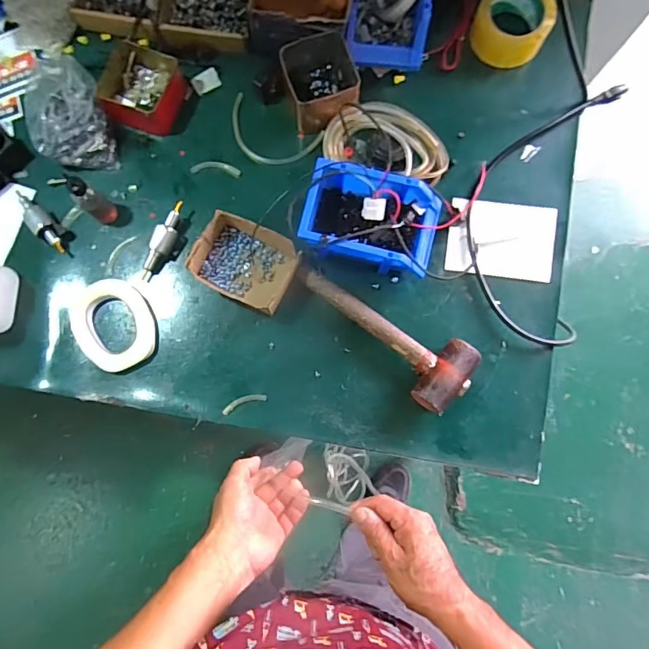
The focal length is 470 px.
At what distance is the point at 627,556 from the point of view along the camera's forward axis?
1.349 m

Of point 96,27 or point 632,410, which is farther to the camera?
point 632,410

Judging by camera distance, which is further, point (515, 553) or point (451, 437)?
point (515, 553)

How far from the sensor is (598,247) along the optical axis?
4.354ft

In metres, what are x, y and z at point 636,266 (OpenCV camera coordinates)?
(0.841, -0.153, 1.333)

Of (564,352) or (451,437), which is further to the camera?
(564,352)

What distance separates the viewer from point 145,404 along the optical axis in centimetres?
66.0

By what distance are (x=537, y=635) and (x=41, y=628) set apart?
141.0cm

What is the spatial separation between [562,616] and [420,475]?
1.835ft

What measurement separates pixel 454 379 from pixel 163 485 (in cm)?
105.9

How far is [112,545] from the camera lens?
1.333m

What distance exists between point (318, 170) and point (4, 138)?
481 millimetres

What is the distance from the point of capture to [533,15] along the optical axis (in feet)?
2.435

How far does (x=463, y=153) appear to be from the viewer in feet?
2.361

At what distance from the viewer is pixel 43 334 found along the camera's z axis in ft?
2.260

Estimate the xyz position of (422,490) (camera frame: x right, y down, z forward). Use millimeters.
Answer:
(274, 476, 1333)

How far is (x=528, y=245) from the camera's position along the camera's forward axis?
69.1 centimetres

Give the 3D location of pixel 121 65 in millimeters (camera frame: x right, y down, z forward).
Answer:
(-311, -390, 716)

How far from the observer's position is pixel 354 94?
27.08 inches

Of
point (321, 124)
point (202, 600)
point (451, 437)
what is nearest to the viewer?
point (202, 600)

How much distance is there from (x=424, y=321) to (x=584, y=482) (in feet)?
3.225

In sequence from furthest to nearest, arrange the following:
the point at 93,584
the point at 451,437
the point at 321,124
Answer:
the point at 93,584 > the point at 321,124 > the point at 451,437

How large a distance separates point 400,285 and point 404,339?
0.286ft
